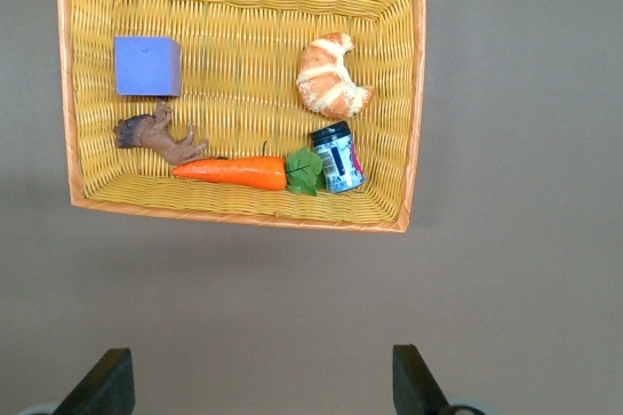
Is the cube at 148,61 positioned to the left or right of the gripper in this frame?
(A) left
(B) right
A
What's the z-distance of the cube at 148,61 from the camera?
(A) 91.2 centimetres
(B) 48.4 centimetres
B
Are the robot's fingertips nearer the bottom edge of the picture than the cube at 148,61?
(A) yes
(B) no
A
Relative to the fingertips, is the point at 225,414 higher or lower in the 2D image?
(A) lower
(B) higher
A
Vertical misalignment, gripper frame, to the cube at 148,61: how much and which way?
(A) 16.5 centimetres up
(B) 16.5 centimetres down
A
